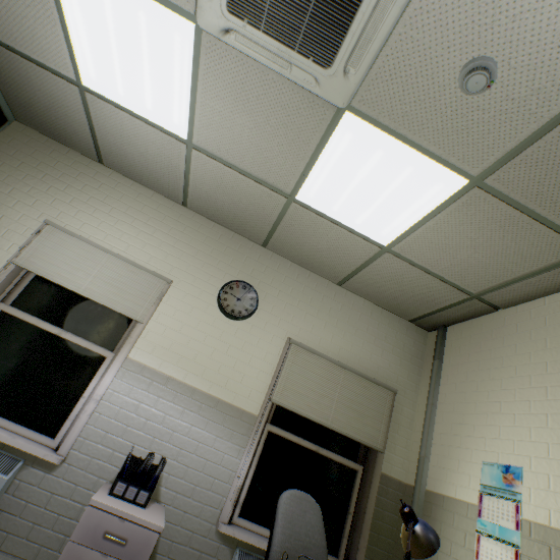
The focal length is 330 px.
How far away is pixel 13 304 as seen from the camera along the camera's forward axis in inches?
118

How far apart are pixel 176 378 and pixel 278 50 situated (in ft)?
8.84

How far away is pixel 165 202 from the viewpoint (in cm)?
365

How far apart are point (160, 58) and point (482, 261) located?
2.91 metres

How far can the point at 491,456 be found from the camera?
262 centimetres

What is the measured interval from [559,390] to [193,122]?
3.40 meters

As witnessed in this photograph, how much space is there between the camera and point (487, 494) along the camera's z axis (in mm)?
2499

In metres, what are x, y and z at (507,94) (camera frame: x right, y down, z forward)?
(1.17, -0.96, 1.69)

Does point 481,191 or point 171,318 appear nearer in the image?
point 481,191

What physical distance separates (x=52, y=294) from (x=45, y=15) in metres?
2.26

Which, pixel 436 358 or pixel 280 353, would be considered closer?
pixel 280 353

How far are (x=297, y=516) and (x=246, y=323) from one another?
171cm

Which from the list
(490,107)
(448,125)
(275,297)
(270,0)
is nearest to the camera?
(270,0)

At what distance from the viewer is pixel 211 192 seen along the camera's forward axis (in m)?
3.28

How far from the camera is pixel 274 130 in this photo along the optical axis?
7.82 feet

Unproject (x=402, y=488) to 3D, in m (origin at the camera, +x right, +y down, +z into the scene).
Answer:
(1.22, 2.08, 3.30)

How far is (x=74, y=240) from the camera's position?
314 cm

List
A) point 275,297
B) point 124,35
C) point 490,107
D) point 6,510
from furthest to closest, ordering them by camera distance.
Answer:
point 275,297 → point 6,510 → point 124,35 → point 490,107

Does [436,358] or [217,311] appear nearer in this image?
[217,311]

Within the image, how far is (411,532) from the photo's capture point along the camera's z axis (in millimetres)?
1296

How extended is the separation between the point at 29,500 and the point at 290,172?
10.5ft

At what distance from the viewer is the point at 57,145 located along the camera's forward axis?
3.50m

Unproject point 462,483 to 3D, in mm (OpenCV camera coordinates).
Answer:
(1507, 1675, 2741)
